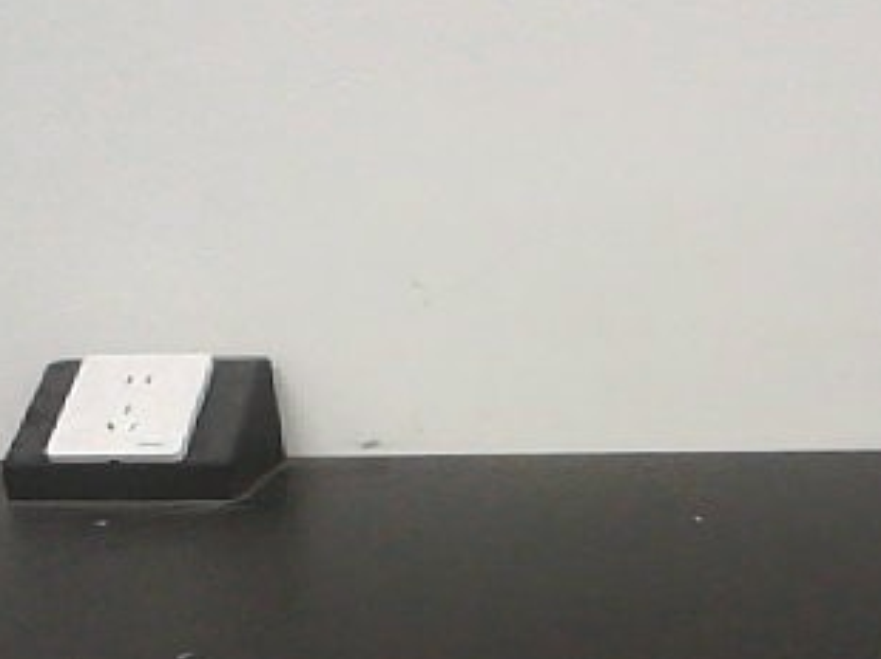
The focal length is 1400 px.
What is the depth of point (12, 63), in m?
0.842
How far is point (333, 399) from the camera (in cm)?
89.7
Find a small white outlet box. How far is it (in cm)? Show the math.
Position in the image: (129, 410)
Opposite edges: (63, 409), (200, 409)
Size in the image = 200 - 63 = 137 px
Physical size ≈ 8.8 cm
Depth = focal length · physical size / size in the image = 1400 · 8.8 / 137 = 89.9 cm
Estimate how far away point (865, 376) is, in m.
0.844
